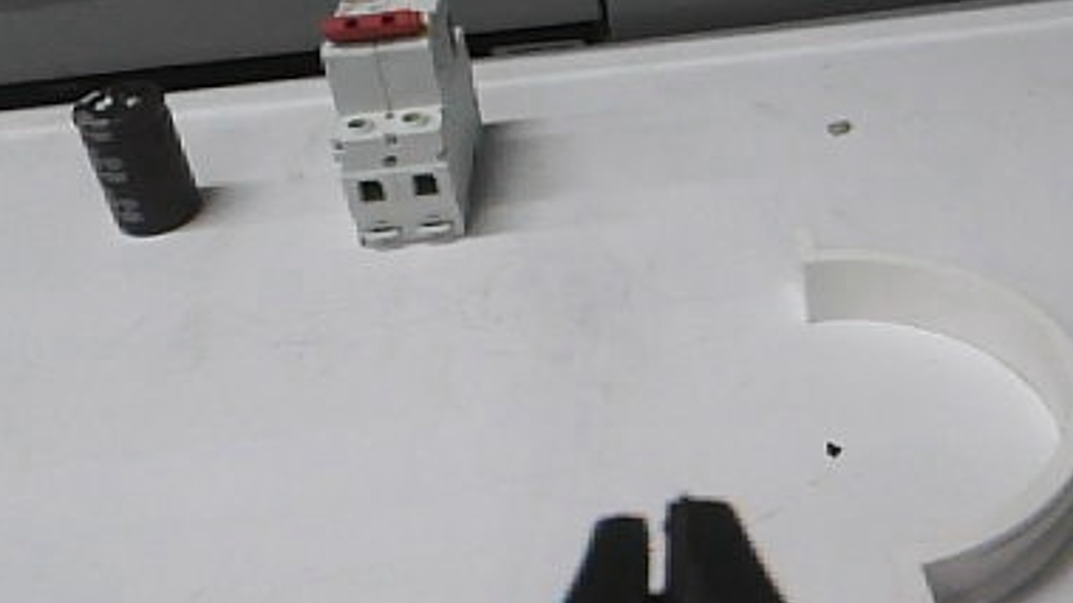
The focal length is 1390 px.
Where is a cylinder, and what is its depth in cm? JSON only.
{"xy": [128, 128], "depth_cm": 46.4}
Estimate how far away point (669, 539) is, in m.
0.11
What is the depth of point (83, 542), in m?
0.36
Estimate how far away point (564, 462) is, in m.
0.37
